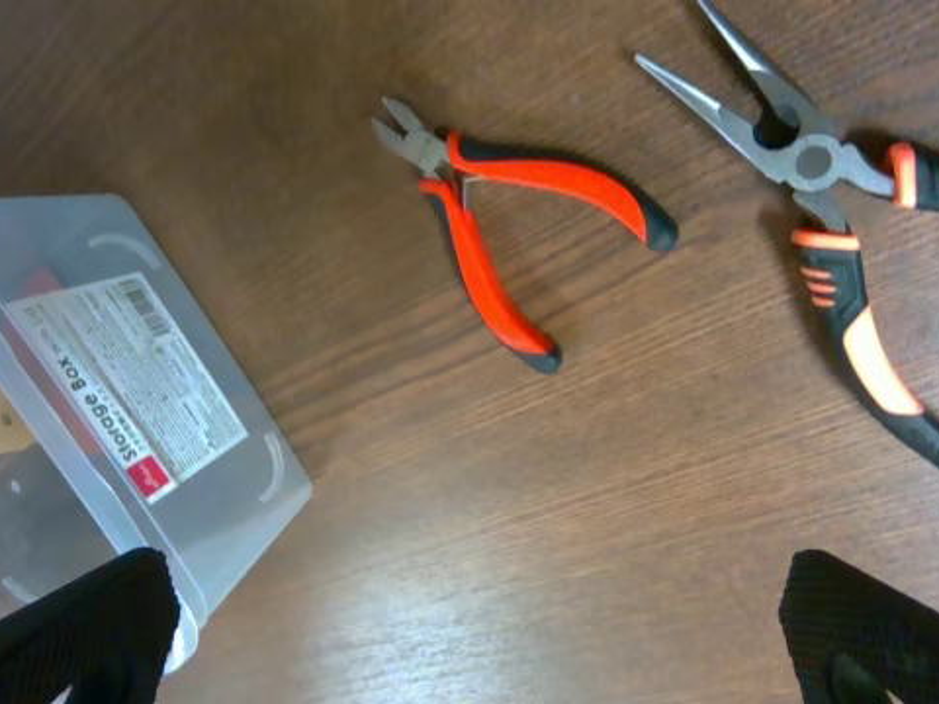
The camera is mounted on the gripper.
the white label grip opening ... 8 centimeters
camera range to the white label ... 24 centimeters
the container depth (from camera) ... 21 centimeters
